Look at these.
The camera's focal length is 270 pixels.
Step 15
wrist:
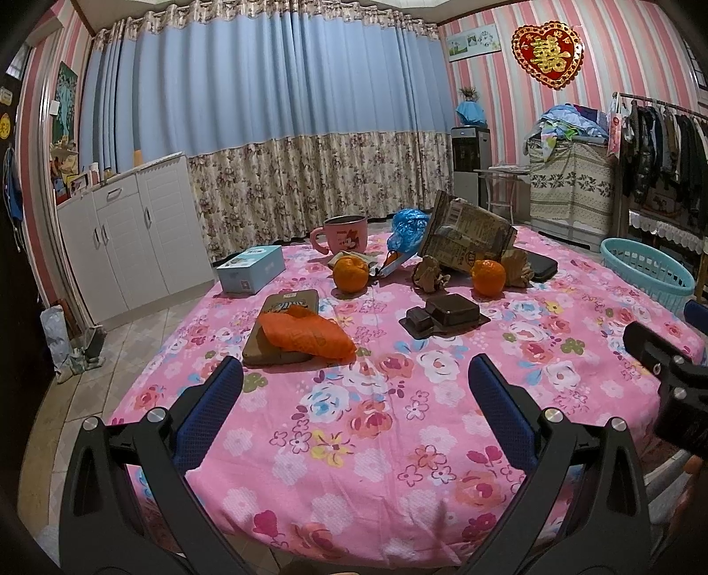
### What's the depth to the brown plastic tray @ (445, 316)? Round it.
26 centimetres

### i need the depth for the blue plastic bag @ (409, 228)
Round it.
38 centimetres

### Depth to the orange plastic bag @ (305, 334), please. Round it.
24 centimetres

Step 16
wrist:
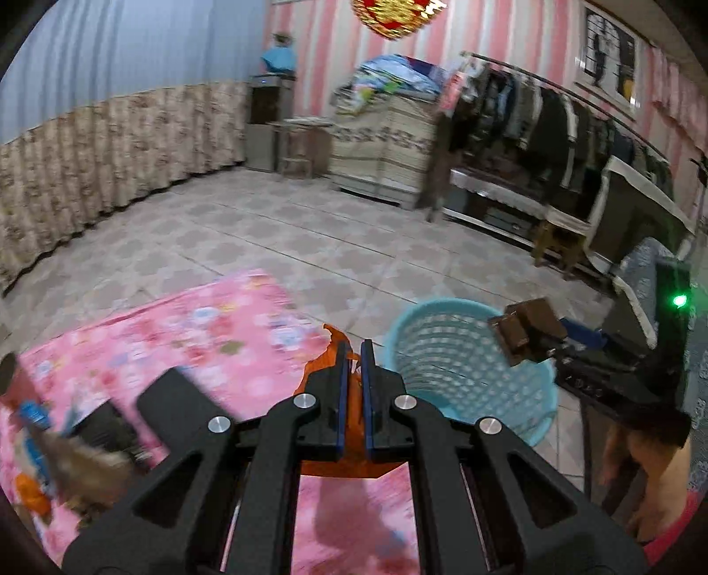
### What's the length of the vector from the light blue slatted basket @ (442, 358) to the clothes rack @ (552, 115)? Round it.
187 centimetres

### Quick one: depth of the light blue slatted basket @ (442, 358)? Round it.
45 centimetres

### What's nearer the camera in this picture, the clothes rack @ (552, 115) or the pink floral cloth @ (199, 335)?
the pink floral cloth

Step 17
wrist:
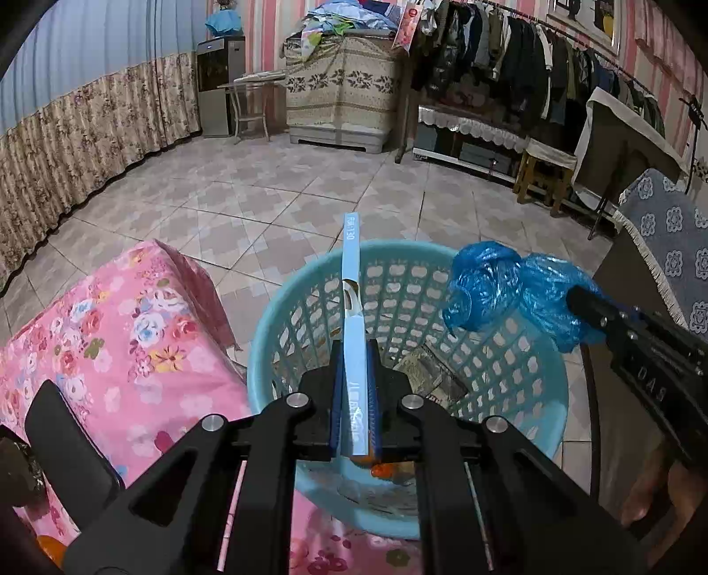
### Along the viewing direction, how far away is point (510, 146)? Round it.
149 centimetres

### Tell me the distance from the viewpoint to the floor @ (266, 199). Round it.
128 centimetres

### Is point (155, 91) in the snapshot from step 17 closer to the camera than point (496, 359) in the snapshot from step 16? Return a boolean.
false

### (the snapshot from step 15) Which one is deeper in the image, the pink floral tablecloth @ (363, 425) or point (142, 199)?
point (142, 199)

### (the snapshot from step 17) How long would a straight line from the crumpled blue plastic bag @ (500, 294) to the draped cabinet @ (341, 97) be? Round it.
188 centimetres

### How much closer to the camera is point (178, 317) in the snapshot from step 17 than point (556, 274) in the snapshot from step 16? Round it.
143 centimetres

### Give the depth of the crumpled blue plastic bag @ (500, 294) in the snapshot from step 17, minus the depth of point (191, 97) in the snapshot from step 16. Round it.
-155 centimetres

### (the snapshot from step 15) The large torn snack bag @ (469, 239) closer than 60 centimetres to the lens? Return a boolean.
true

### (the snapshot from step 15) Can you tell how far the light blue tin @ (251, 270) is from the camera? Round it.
40 centimetres

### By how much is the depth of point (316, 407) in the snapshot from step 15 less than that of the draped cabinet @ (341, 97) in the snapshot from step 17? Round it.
135 centimetres

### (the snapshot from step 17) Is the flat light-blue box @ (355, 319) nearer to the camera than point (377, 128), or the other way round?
the flat light-blue box @ (355, 319)

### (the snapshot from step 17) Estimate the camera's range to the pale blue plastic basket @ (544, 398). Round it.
17 centimetres

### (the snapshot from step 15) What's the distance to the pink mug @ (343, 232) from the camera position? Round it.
47 centimetres

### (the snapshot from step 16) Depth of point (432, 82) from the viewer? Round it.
157 centimetres

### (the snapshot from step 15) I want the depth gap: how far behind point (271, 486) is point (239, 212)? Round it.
200 centimetres

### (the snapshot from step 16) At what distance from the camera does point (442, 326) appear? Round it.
41 centimetres

